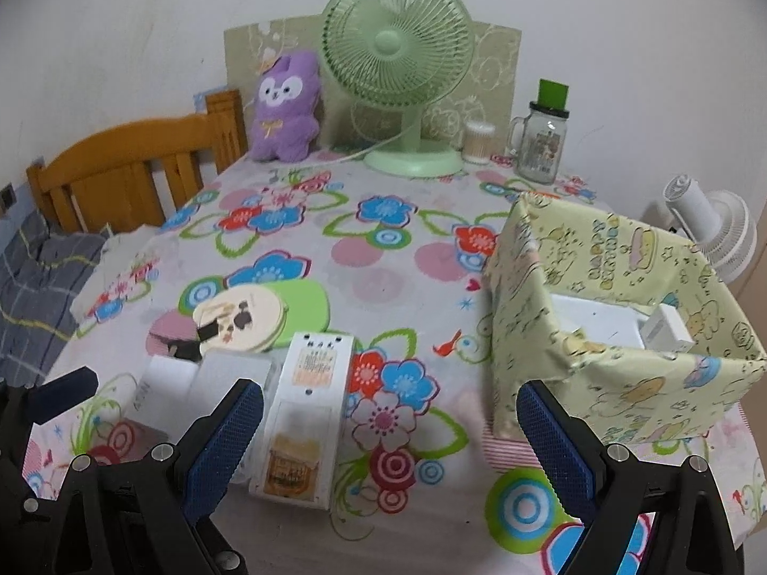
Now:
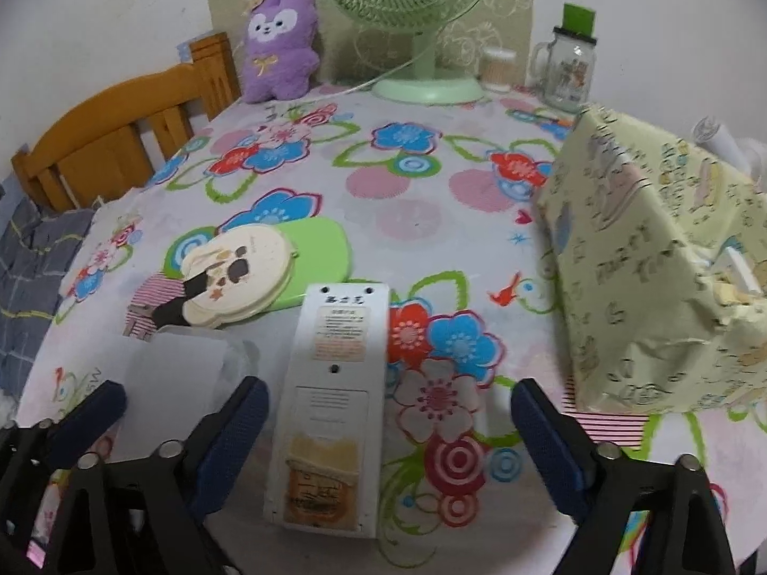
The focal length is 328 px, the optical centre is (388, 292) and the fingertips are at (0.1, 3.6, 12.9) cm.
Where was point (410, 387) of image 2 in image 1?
[363, 411]
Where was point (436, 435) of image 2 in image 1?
[380, 446]
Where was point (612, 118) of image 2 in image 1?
[544, 203]
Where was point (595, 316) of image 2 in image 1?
[501, 364]
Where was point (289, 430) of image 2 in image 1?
[274, 430]
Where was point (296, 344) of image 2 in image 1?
[282, 373]
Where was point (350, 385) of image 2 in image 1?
[319, 403]
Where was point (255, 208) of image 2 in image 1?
[257, 265]
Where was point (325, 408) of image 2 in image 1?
[300, 417]
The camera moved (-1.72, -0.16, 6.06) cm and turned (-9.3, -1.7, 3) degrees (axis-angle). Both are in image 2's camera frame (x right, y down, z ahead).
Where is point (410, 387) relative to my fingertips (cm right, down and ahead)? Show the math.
In image 1: (363, 411)
Lens distortion: too large to triangulate
Depth ≈ 15.1 cm
Right of the camera = (x - centre x) · depth / focal length = (410 - 388) · 15.1 / 328 = 1.0 cm
Down from the camera = (y - centre y) · depth / focal length = (387 - 292) · 15.1 / 328 = 4.4 cm
Offset = (right, down, depth) - fingertips = (1.0, 4.4, 15.1) - (0.1, 3.6, 12.9) = (0.9, 0.8, 2.2) cm
Would the fingertips close on that exact spot? no
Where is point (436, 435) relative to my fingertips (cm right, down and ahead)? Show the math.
In image 1: (380, 446)
Lens distortion: too large to triangulate
Depth ≈ 13.6 cm
Right of the camera ≈ 2.1 cm
Down from the camera ≈ 6.4 cm
Offset = (right, down, depth) - fingertips = (2.1, 6.4, 13.6) - (0.1, 3.6, 12.9) = (2.0, 2.8, 0.7) cm
Would the fingertips close on that exact spot? no
